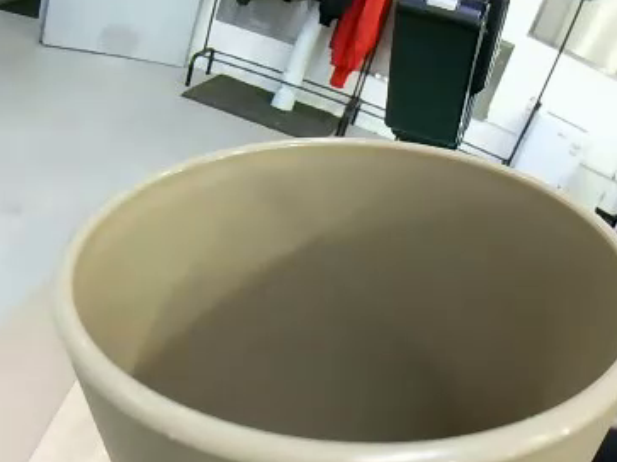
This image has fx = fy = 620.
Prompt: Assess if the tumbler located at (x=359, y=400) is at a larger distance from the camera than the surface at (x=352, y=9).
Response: nope

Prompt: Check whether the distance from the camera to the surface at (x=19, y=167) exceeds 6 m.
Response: nope

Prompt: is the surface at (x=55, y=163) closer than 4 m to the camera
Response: yep

